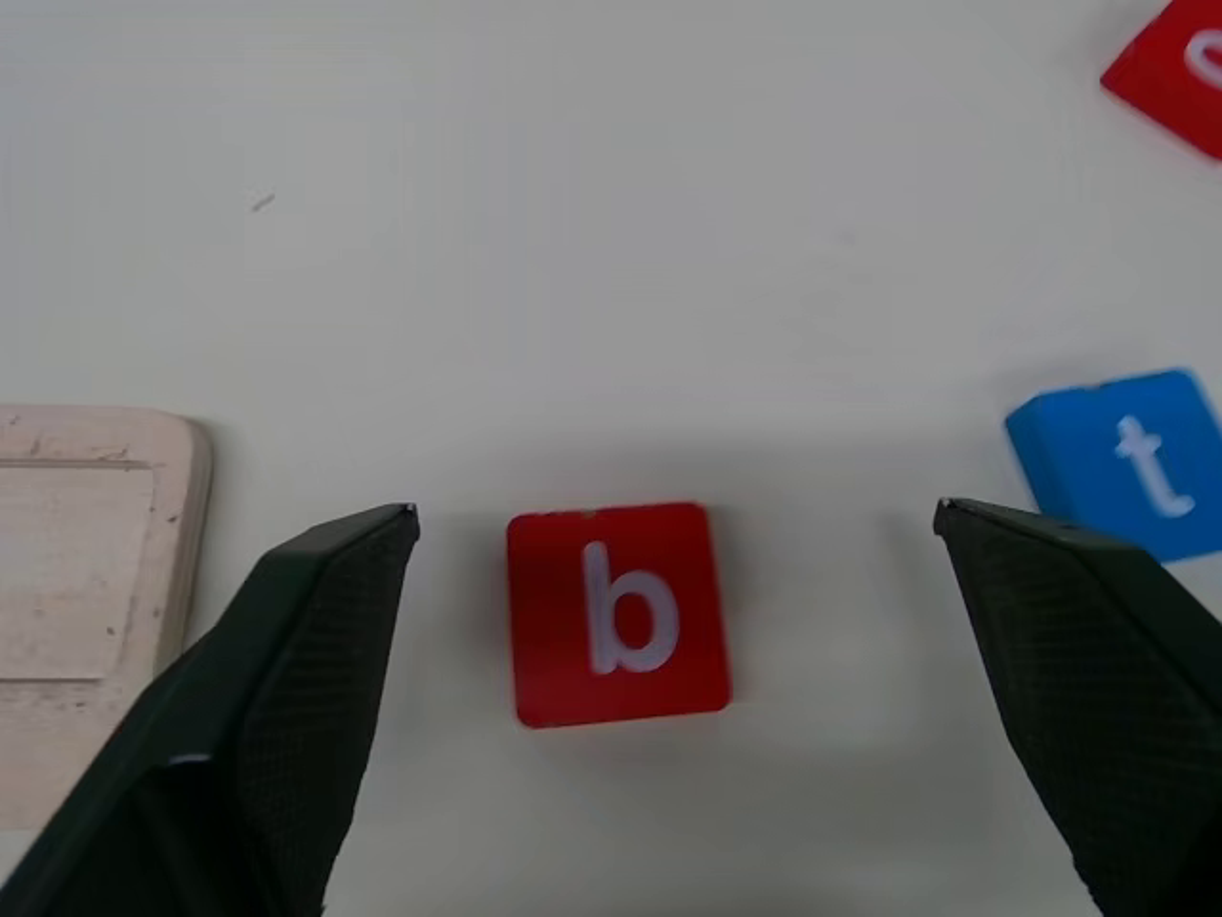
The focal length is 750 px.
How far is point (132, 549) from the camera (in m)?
0.12
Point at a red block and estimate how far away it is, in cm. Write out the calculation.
Pixel: (617, 635)
Opposite edges: (606, 509), (625, 718)
Span in pixels = sqrt((625 - 606)^2 + (718 - 509)^2) = 210 px
Physical span: about 3.1 cm
Depth = focal length * physical span / span in pixels = 750 * 3.1 / 210 = 11.1 cm
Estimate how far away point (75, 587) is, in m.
0.11
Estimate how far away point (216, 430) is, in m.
0.13
